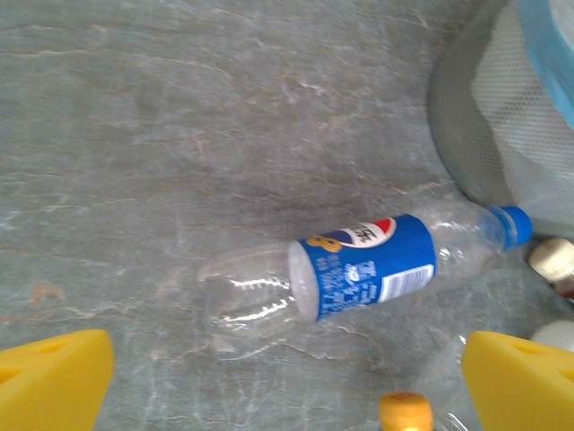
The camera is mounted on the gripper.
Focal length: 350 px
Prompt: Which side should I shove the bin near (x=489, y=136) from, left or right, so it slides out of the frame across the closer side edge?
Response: left

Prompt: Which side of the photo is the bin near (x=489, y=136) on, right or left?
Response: right

